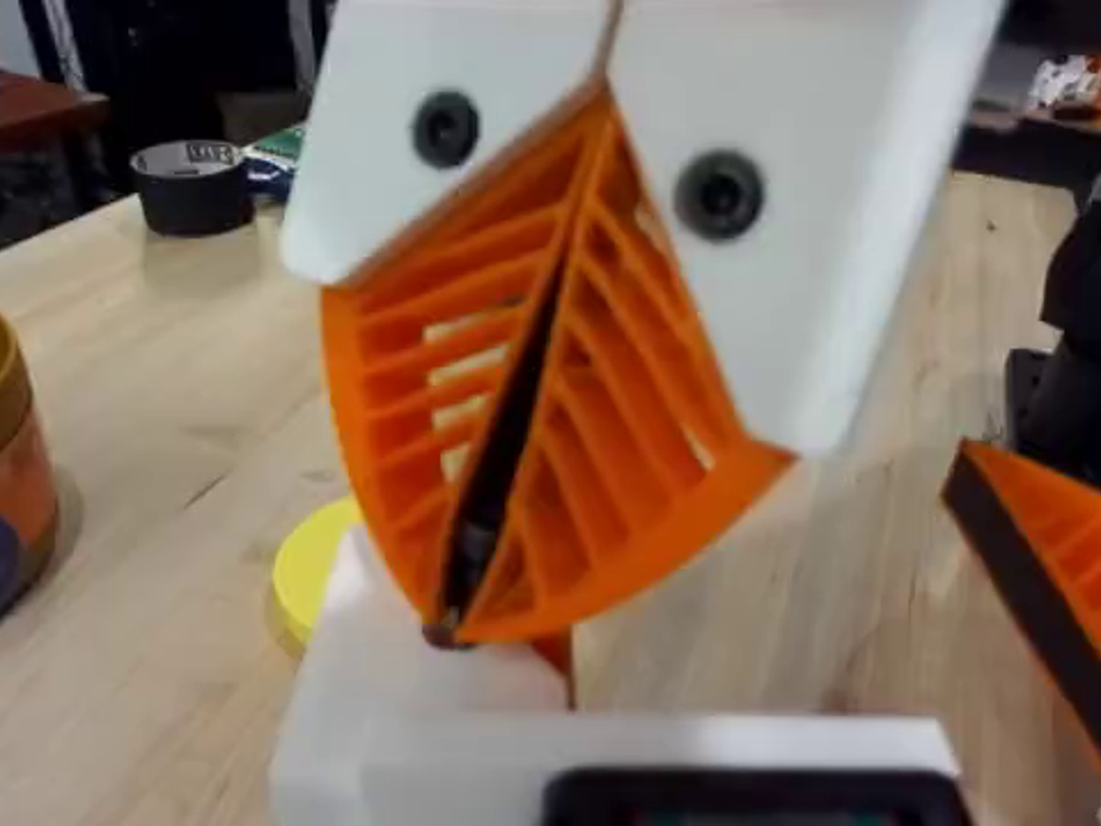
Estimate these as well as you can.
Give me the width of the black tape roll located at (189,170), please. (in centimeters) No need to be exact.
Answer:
Close to 8 cm.
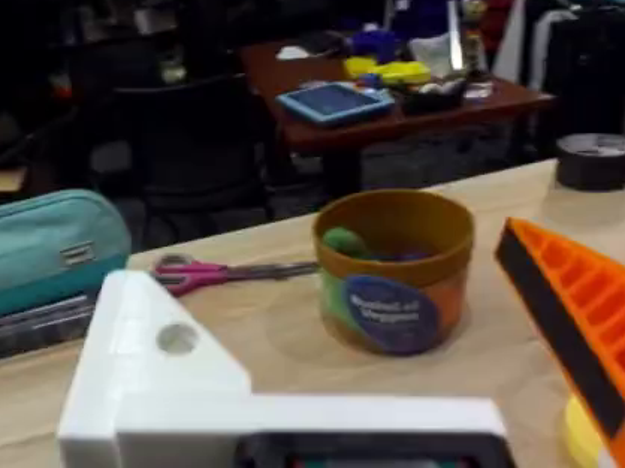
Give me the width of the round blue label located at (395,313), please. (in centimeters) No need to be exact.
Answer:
Close to 7 cm.
